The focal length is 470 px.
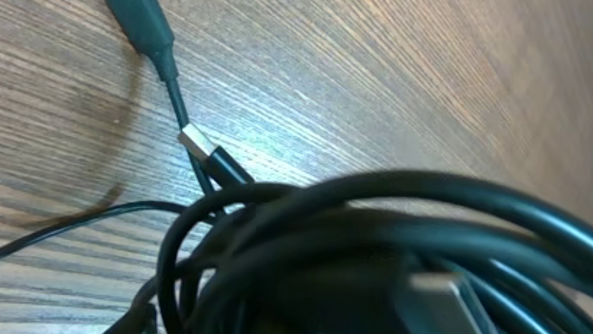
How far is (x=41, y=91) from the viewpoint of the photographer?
141 millimetres

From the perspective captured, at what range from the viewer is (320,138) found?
24.2cm

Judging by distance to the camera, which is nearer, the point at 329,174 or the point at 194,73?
the point at 194,73

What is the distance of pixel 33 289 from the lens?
155 millimetres

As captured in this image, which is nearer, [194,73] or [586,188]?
[194,73]

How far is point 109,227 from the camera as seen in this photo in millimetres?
170

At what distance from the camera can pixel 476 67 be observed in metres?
0.34

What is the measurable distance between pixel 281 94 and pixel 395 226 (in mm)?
146

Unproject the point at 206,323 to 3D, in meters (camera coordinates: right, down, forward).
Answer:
(-0.019, 0.033, 0.098)

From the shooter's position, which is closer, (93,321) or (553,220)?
(553,220)

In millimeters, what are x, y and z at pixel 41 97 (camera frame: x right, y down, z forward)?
(-81, -22, 141)

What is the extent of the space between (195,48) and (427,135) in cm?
19.1

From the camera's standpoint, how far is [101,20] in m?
0.15

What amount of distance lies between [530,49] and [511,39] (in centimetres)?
4.3

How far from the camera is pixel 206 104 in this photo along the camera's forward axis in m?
0.19

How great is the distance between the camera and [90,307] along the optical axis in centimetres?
17.2

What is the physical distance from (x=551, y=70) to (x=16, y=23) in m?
0.45
